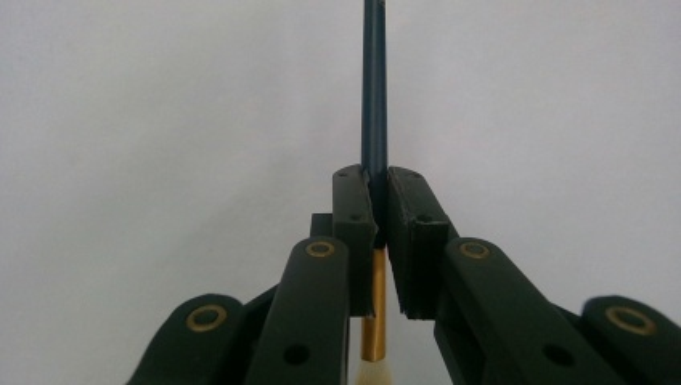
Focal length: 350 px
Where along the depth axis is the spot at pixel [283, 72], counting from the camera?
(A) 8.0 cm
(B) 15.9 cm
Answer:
(B)
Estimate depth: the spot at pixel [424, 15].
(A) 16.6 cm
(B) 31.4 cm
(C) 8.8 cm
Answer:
(A)
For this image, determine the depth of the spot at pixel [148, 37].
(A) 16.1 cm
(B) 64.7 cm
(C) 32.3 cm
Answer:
(A)
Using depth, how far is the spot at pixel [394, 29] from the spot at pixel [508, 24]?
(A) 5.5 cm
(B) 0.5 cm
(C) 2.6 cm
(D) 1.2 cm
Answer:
(A)
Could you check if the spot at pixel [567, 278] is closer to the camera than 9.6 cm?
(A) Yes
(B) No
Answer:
(B)
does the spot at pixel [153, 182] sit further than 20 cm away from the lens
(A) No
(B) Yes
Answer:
(A)
